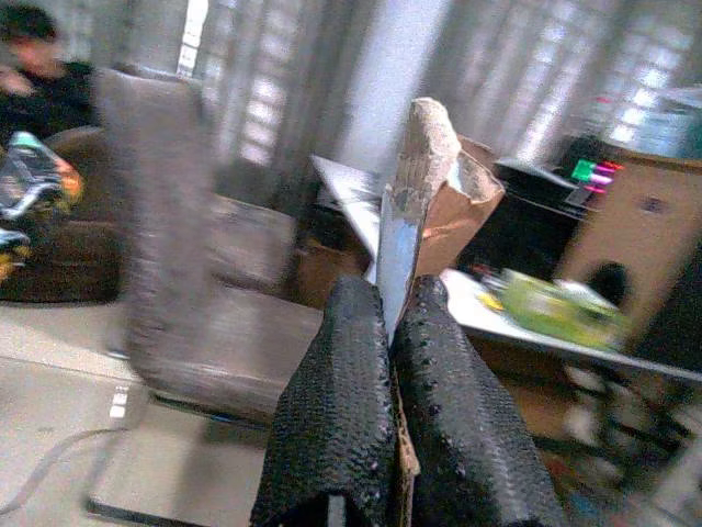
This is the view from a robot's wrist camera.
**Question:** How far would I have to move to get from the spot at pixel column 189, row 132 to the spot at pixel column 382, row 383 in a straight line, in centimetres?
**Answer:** 109.3

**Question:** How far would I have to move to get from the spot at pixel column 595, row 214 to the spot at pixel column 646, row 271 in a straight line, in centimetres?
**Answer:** 17.7

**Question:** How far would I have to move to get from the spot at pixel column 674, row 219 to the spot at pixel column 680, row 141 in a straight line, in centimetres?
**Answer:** 16.9

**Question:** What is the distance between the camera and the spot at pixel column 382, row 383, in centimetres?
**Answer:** 6.2

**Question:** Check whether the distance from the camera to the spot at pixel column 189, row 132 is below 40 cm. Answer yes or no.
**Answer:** no

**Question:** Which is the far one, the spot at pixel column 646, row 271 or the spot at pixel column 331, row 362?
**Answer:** spot at pixel column 646, row 271

